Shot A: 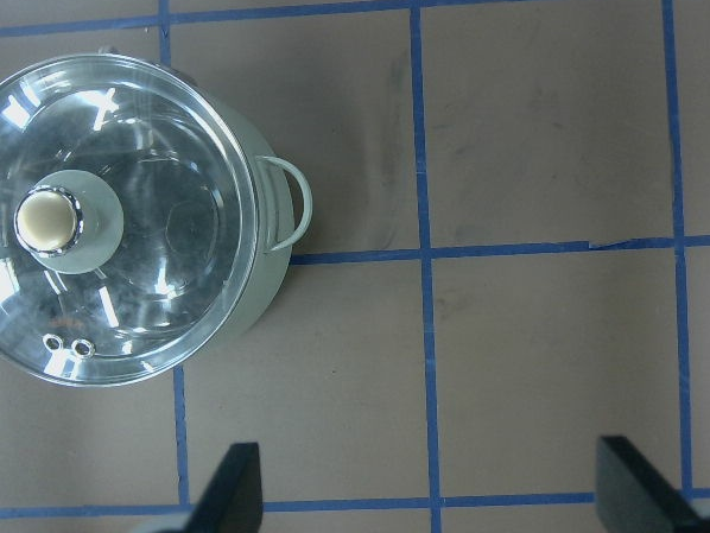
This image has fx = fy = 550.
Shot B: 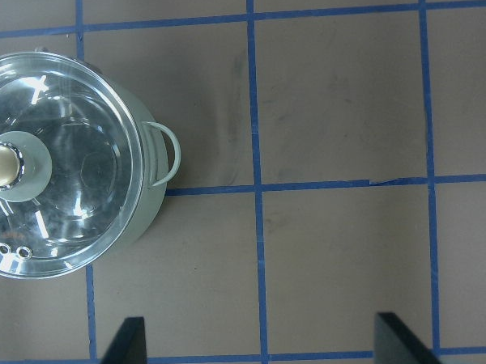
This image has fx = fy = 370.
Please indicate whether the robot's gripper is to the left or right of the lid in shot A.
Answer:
right
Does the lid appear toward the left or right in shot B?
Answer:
left
